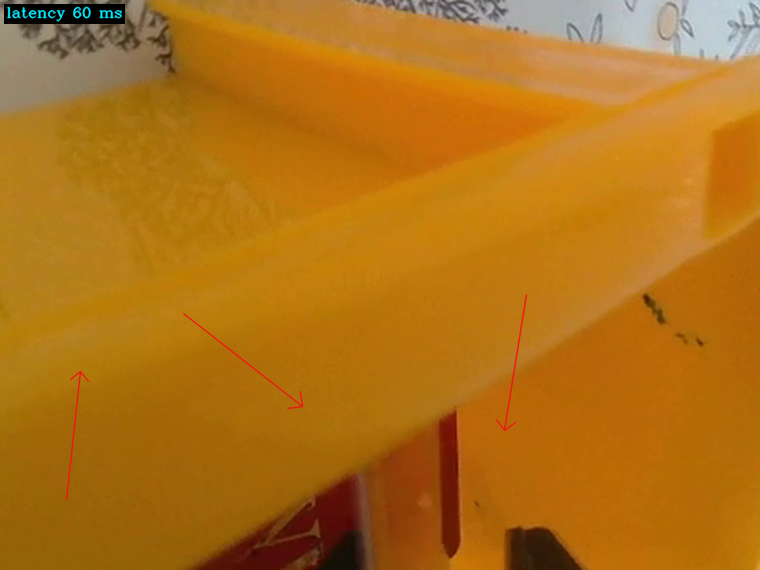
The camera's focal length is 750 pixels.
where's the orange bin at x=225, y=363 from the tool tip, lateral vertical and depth left by 0.012 m, up by 0.052 m, back by 0.038 m
